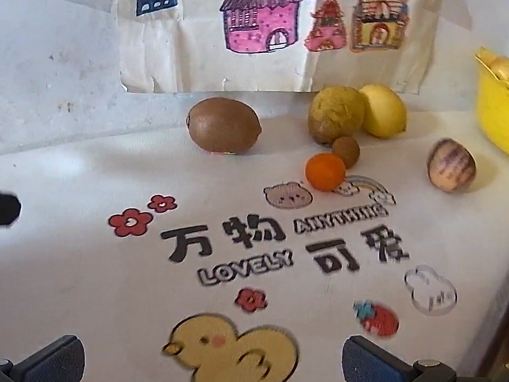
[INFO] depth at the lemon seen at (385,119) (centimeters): 36.6
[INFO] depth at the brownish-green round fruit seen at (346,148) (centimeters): 33.4
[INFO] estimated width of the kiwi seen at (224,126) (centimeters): 6.5
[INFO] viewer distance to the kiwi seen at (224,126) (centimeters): 32.3
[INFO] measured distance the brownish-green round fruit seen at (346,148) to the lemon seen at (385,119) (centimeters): 7.7
